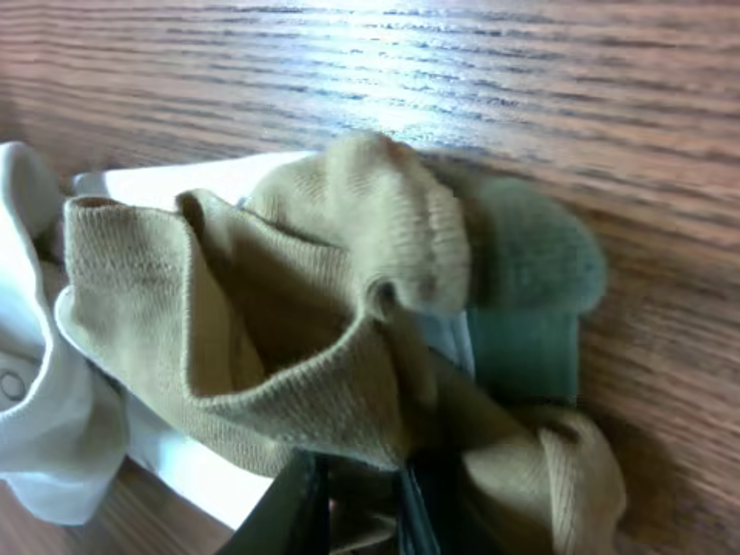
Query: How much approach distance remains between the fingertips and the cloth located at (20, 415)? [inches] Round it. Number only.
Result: 1
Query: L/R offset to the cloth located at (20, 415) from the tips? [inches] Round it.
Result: 3 left
